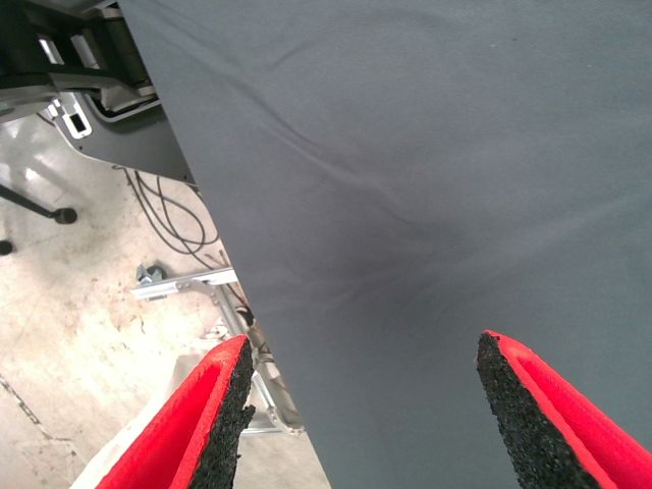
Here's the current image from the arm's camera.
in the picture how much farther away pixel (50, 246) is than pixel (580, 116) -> 139.9 centimeters.
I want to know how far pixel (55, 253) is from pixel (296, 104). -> 178.7 centimeters.
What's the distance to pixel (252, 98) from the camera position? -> 23.6 centimeters.
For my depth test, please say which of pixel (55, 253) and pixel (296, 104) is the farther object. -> Pixel (55, 253).
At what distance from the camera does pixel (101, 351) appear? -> 183.3 centimeters.
